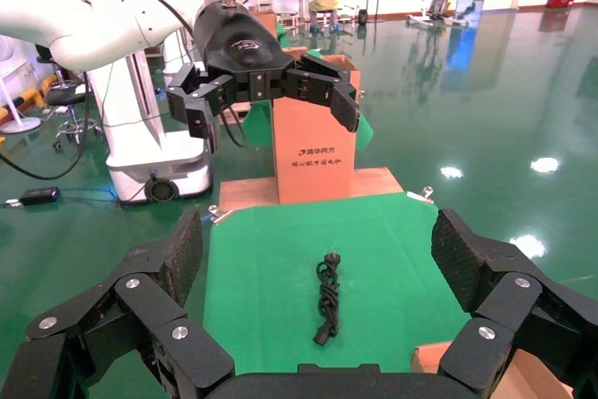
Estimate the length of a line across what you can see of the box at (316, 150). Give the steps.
True size: about 35.3 cm
Endpoints: (274, 150), (355, 150)
Size in pixels = 355 - 274 = 81 px
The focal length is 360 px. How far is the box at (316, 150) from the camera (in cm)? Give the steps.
Depth = focal length * true size / size in pixels = 360 * 35.3 / 81 = 156.9 cm
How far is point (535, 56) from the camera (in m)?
3.714
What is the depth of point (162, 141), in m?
1.970
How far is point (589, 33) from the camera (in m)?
4.437
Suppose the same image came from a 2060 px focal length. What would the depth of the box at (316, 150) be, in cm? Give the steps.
Depth = focal length * true size / size in pixels = 2060 * 35.3 / 81 = 897.8 cm
